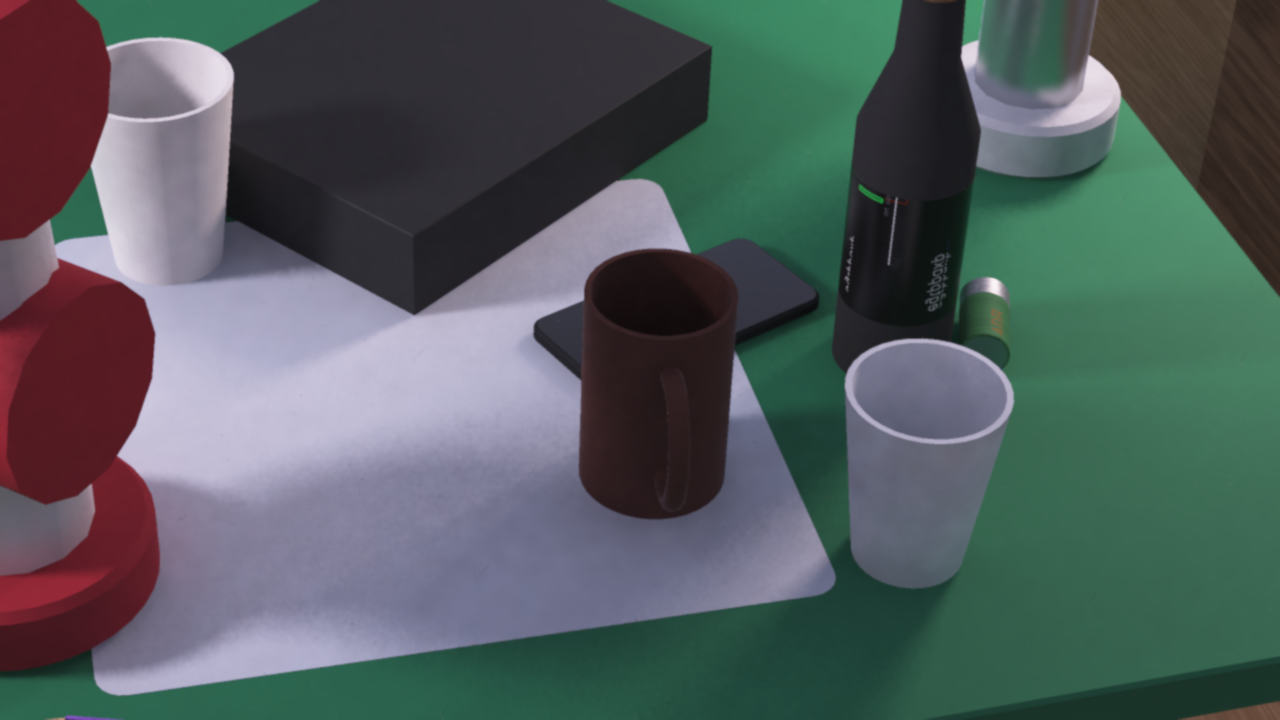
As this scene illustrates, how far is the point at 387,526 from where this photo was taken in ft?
3.84

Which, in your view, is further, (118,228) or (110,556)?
(118,228)

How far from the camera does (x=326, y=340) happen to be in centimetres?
128.0

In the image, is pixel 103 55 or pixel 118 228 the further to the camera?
pixel 118 228

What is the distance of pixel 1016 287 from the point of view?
1340 mm

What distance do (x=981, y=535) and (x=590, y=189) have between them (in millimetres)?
329

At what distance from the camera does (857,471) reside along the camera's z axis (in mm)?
1123

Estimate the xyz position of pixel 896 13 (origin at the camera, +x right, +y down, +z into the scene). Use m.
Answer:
(0.160, -0.216, 1.566)

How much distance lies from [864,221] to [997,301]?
0.11 meters

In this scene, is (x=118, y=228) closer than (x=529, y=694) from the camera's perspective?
No

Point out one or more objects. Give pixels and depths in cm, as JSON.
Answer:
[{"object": "cup", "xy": [915, 477], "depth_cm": 110.0}, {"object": "battery", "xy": [985, 319], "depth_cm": 127.3}]

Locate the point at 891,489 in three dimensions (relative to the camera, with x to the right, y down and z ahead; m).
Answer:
(0.111, 0.057, 1.110)

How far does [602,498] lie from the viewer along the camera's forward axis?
1.19 metres

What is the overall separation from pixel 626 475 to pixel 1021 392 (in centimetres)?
22.6

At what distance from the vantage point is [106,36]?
150.8 centimetres

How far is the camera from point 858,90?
149.2 centimetres

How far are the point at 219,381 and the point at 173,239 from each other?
0.09 metres

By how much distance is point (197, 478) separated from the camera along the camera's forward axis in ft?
3.91
